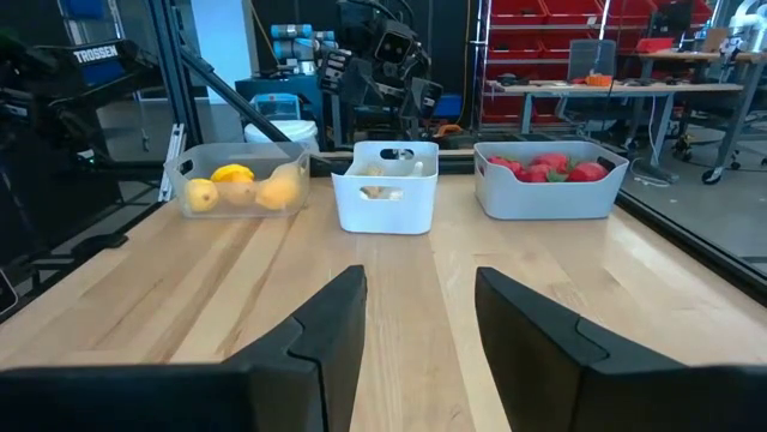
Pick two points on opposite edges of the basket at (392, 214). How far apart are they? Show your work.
Real size ≈ 12.7 cm
Edges: (334, 188), (435, 188)
Size in the image = 435 - 334 = 101 px
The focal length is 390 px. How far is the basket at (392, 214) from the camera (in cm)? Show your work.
Distance = focal length * real size / size in the image = 390 * 12.7 / 101 = 49.0 cm
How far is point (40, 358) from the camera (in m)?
0.319
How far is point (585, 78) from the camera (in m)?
3.389
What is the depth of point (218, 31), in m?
3.708
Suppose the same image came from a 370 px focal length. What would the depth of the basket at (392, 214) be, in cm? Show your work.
Distance = focal length * real size / size in the image = 370 * 12.7 / 101 = 46.5 cm
